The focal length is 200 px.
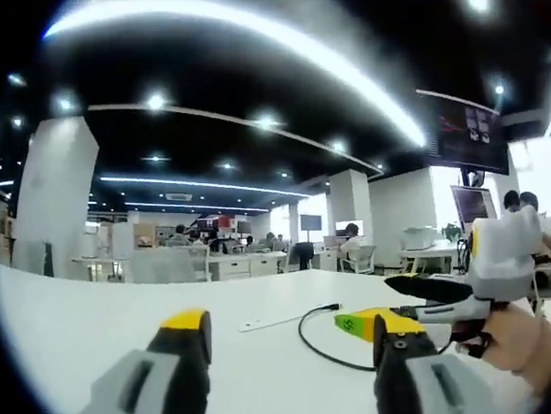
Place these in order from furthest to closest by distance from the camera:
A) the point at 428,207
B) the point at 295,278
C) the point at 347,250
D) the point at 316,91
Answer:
1. the point at 428,207
2. the point at 347,250
3. the point at 316,91
4. the point at 295,278

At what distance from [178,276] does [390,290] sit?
1.17 m

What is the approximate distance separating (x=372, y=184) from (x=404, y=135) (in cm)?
259.7

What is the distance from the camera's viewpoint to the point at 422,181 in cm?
422.8

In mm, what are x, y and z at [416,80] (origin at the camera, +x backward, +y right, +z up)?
(-1818, 1923, 1845)

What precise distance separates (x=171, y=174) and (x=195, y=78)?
336.5cm

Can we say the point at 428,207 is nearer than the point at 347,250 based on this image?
No

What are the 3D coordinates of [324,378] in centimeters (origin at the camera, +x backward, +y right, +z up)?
(-19.9, 6.7, -24.9)

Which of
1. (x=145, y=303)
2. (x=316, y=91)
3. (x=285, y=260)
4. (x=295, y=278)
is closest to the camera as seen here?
(x=145, y=303)

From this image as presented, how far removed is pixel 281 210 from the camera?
6.79 m

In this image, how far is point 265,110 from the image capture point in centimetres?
294.4

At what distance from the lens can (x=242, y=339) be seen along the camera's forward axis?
1.137ft

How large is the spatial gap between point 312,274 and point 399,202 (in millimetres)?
5011

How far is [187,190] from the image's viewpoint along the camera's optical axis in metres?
5.76

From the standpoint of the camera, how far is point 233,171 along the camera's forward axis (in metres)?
5.22

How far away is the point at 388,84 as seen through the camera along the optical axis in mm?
2059

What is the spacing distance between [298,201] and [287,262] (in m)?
4.36

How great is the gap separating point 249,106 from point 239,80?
559mm

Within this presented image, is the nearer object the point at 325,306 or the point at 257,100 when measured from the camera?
the point at 325,306

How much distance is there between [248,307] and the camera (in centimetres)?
56.3

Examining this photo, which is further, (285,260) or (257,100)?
(285,260)

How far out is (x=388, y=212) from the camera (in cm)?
513.2

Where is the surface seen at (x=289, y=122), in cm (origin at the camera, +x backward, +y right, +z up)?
(-326.9, 23.8, 149.0)
